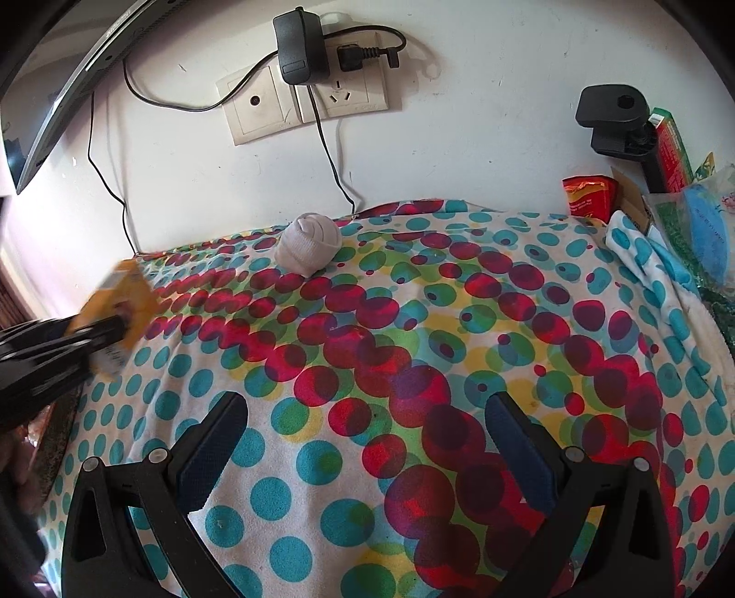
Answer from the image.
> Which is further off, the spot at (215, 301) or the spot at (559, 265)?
The spot at (215, 301), it's more distant.
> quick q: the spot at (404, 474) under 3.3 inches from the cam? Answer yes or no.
No.
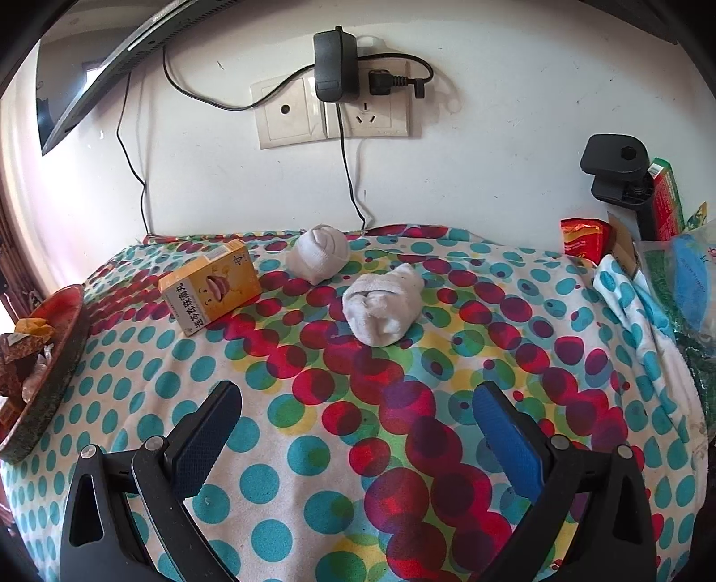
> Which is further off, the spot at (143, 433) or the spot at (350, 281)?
The spot at (350, 281), it's more distant.
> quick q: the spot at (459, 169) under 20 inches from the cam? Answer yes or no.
Yes.
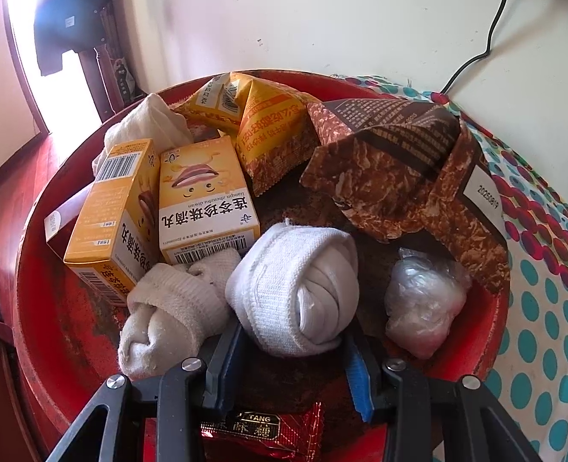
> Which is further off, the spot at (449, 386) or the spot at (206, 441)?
The spot at (206, 441), it's more distant.
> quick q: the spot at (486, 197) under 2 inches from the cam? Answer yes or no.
No.
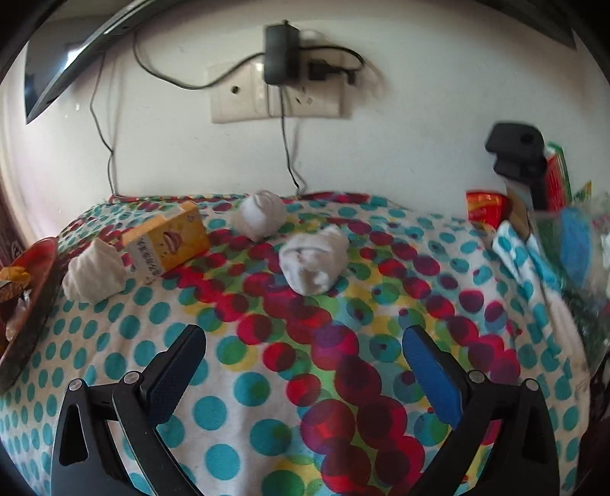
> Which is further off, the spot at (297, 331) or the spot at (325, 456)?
The spot at (297, 331), it's more distant.
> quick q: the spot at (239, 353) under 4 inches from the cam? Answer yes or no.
No.
